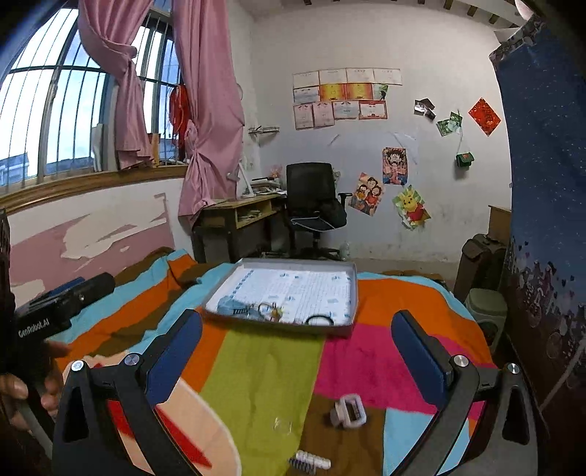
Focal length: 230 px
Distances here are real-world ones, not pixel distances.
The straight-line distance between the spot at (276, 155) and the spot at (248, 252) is 106 cm.
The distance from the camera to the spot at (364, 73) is 169 cm.
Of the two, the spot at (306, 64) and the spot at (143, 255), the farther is the spot at (306, 64).
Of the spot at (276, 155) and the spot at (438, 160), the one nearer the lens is the spot at (438, 160).
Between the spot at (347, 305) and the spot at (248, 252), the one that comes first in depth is the spot at (347, 305).
